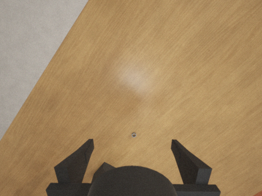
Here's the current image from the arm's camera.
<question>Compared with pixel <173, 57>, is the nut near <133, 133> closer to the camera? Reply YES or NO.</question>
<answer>NO</answer>
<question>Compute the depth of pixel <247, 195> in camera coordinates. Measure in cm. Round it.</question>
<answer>approximately 31 centimetres</answer>
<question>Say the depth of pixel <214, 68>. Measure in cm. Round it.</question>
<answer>approximately 19 centimetres</answer>
